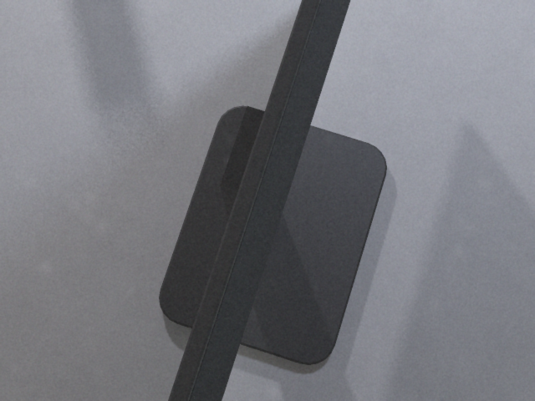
Seen from the camera, the monitor at (304, 233) lies at a depth of 0.808m.
The estimated depth of the spot at (469, 22) from the camera is 0.862m.
From the viewpoint of this photo, the spot at (14, 110) is 0.842m away.
Between the spot at (44, 341) and the monitor at (304, 233), the distance is 0.262m.
The distance from the camera to the spot at (225, 122) is 0.830m.
The spot at (498, 65) is at a depth of 0.853m.
